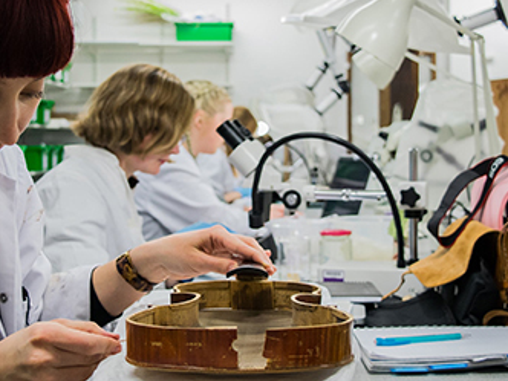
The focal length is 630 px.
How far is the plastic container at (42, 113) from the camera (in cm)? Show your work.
Edges: (47, 99), (40, 125)
Physical span across the line of sight ≈ 25.9 cm
Span in pixels = √((47 − 40)² + (125 − 99)²) = 27 px
Distance = focal length × physical span / span in pixels = 630 × 25.9 / 27 = 604.3 cm
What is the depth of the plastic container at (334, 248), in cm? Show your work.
Edges: (336, 229), (336, 261)
Physical span across the line of sight ≈ 10.9 cm
Span in pixels = 261 − 229 = 32 px
Distance = focal length × physical span / span in pixels = 630 × 10.9 / 32 = 214.6 cm
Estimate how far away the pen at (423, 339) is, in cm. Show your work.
Edges: (374, 342), (461, 337)
Physical span across the line of sight ≈ 17.1 cm
Span in pixels = √((461 − 374)² + (342 − 337)²) = 87 px
Distance = focal length × physical span / span in pixels = 630 × 17.1 / 87 = 123.8 cm
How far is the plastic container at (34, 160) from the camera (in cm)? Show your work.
Edges: (34, 145), (34, 172)
Physical span across the line of sight ≈ 24.5 cm
Span in pixels = 172 − 145 = 27 px
Distance = focal length × physical span / span in pixels = 630 × 24.5 / 27 = 571.7 cm
